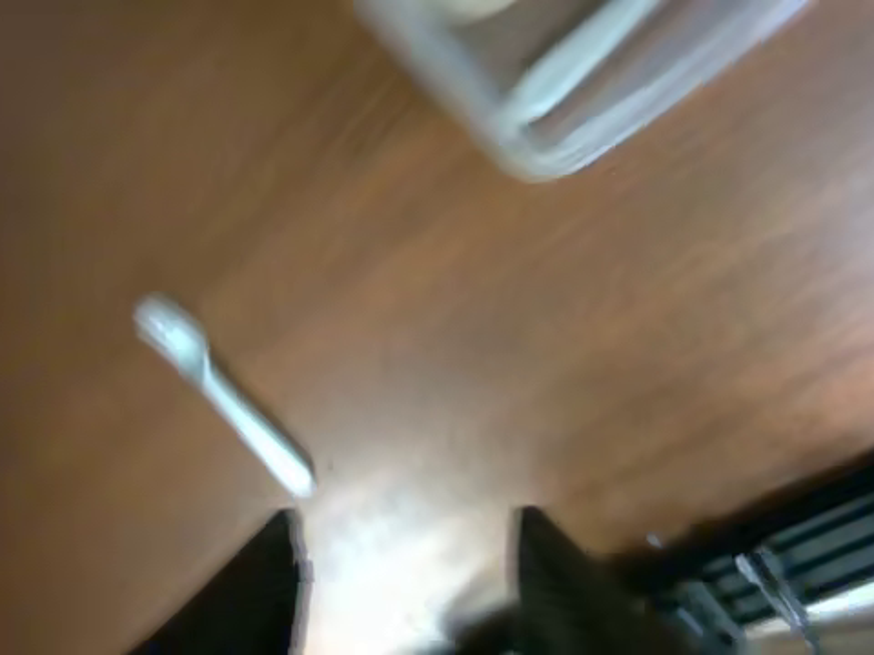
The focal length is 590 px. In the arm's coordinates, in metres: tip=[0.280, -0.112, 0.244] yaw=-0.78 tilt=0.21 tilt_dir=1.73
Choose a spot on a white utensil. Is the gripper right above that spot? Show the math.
White utensil: at (170, 330)
Going straight down, the gripper lands at: (488, 241)
Error right in the image ≈ -0.201 m
Error up in the image ≈ -0.064 m
Image right, in the arm's axes = (cos(yaw), sin(yaw)) = (cos(-0.78), sin(-0.78)) = (0.711, -0.703)
Image up, in the arm's axes = (-sin(yaw), cos(yaw)) = (0.703, 0.711)
Move = error right × image right + error up × image up = -0.201 × (0.711, -0.703) + (-0.064) × (0.703, 0.711) = (-0.188, 0.096) m
New position = tip + move = (0.280, -0.112) + (-0.188, 0.096) = (0.092, -0.016) m
Distance to move = √((-0.188)² + 0.096²) = 0.211 m
Lined up (within 0.02 m)? 0.211 ≥ 0.02, so no
